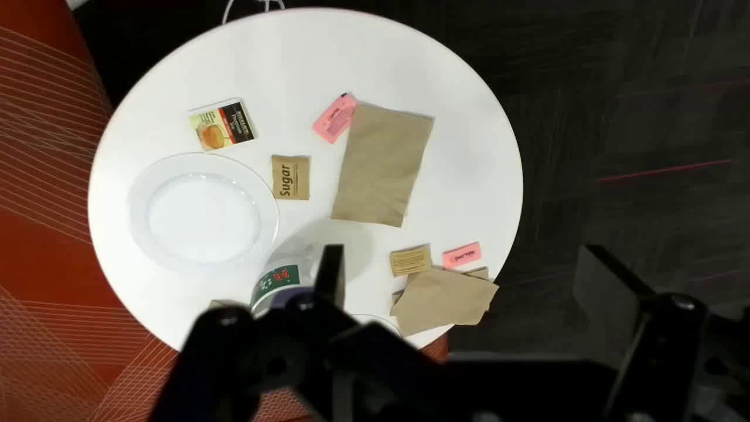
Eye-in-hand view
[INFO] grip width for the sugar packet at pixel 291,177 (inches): 1.8
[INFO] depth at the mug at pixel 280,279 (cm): 56.2
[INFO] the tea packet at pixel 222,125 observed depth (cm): 51.3
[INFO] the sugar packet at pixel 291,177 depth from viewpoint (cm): 56.2
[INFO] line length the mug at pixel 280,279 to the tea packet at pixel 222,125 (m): 0.205
